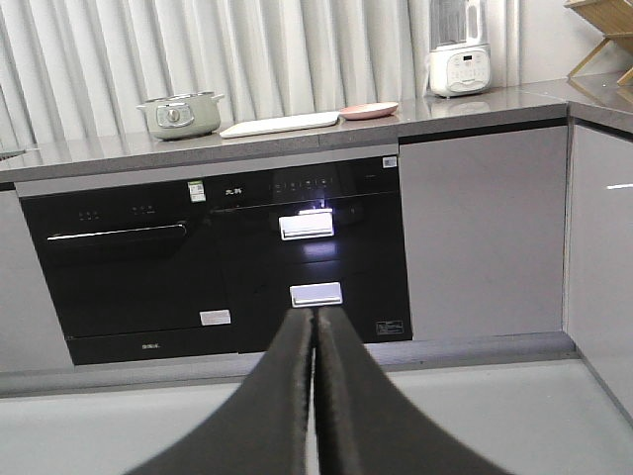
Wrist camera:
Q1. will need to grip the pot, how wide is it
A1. Close to 0.13 metres.

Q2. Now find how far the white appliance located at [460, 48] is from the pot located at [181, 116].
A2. About 0.98 metres apart.

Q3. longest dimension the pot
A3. My estimate is 0.24 metres.

